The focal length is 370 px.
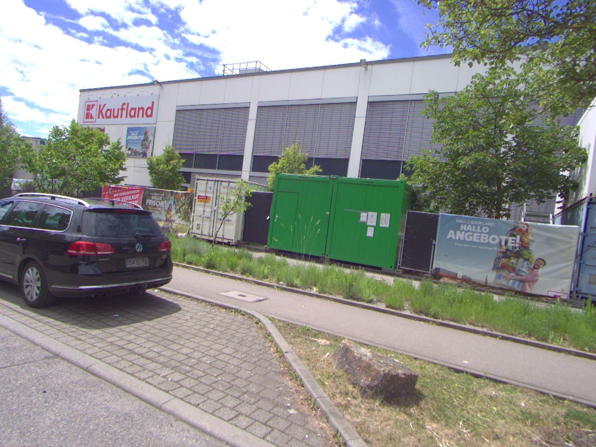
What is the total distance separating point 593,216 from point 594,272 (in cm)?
138

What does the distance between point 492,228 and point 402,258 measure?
2.70 metres

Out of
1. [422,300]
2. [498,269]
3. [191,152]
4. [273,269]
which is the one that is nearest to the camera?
[422,300]

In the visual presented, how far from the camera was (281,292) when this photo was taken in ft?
23.6

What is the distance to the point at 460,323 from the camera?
6090 mm

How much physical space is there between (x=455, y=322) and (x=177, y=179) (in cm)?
1880

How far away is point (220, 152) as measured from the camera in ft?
90.0

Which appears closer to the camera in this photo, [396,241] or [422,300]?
[422,300]

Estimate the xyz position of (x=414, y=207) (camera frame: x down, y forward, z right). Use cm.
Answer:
(-55, 1350, 422)

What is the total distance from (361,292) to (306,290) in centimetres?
110

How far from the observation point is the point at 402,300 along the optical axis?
6.66 meters

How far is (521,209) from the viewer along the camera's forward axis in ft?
53.7

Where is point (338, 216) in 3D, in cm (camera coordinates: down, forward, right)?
(-24, 1293, 140)

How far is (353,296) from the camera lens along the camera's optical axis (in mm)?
7027

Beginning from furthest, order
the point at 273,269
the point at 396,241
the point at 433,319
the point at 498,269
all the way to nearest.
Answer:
the point at 396,241, the point at 498,269, the point at 273,269, the point at 433,319

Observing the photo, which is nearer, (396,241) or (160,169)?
(396,241)

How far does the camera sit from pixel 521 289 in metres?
10.3

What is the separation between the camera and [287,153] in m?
16.7

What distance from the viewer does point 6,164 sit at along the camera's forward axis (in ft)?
62.7

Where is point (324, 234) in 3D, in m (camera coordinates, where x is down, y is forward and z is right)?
(0.39, 13.07, 0.93)

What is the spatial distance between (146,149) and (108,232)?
28954 mm

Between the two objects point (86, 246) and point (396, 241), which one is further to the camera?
point (396, 241)

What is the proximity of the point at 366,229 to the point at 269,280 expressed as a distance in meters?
5.40
